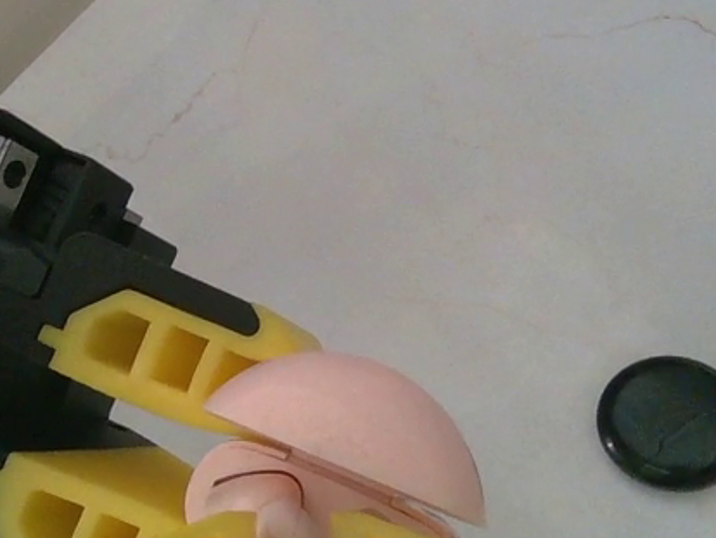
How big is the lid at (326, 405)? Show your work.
True span: about 3.8 cm
Edges: (243, 372), (474, 465)
Apparent span = sqrt((474 - 243)^2 + (465 - 372)^2) = 249 px
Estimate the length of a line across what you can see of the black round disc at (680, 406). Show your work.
True span: about 4.7 cm
Edges: (654, 485), (695, 362)
Apparent span = sqrt((695 - 654)^2 + (485 - 362)^2) = 130 px
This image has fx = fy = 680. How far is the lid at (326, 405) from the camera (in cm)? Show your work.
Depth = focal length * true span / apparent span = 680 * 3.8 / 249 = 10.4 cm
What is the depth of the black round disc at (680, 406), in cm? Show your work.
Depth = focal length * true span / apparent span = 680 * 4.7 / 130 = 24.6 cm
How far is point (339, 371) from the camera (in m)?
0.102
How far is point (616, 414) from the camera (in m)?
0.251
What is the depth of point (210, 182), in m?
0.425
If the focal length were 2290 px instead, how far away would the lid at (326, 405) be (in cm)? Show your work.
Depth = focal length * true span / apparent span = 2290 * 3.8 / 249 = 34.9 cm
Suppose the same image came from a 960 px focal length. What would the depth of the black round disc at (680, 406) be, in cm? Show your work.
Depth = focal length * true span / apparent span = 960 * 4.7 / 130 = 34.7 cm
